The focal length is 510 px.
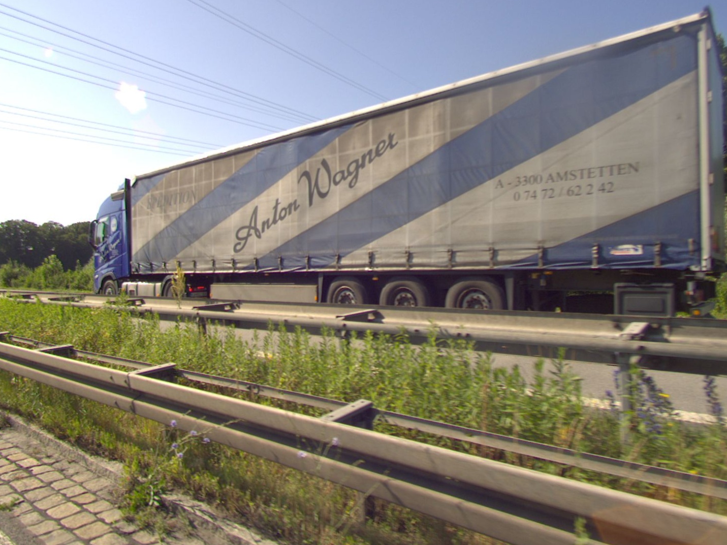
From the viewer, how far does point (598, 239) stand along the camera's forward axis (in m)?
6.93

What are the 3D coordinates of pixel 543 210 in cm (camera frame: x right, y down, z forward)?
(252, -85, 738)

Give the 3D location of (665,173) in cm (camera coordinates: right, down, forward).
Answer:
(367, -117, 651)

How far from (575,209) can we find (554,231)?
1.27ft

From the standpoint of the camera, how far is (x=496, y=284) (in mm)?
7813

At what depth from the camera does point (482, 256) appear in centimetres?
791

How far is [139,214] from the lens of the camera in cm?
1416

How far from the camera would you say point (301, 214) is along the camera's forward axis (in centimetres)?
1021

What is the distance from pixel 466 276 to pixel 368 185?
2.34 metres

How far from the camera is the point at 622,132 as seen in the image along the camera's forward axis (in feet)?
22.4

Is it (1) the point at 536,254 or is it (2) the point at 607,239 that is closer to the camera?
(2) the point at 607,239

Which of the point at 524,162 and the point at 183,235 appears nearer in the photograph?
the point at 524,162

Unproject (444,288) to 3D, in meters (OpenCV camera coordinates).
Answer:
(1.31, 0.26, 8.45)

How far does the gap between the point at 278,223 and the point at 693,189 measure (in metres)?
7.08

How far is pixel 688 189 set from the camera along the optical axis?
6393mm

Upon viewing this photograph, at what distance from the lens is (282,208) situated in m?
10.5

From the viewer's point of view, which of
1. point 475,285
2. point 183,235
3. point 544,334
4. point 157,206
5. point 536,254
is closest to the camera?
point 544,334

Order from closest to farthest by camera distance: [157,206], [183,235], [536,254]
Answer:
[536,254]
[183,235]
[157,206]

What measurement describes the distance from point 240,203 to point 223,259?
1356mm

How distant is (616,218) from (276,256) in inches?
249

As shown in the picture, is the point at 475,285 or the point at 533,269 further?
the point at 475,285

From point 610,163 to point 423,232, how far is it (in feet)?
9.29

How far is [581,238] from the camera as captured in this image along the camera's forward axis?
704 centimetres
